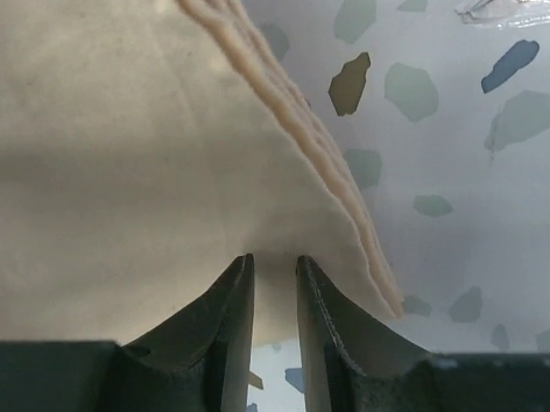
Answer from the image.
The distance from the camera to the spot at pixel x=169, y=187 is 17.0 centimeters.
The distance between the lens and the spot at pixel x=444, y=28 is 12.5 centimeters.
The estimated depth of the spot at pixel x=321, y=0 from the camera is 14.3 centimeters.
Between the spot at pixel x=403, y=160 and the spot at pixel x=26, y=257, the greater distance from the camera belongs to the spot at pixel x=26, y=257.
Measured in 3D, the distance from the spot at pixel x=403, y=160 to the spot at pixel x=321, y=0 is 5.6 centimeters.
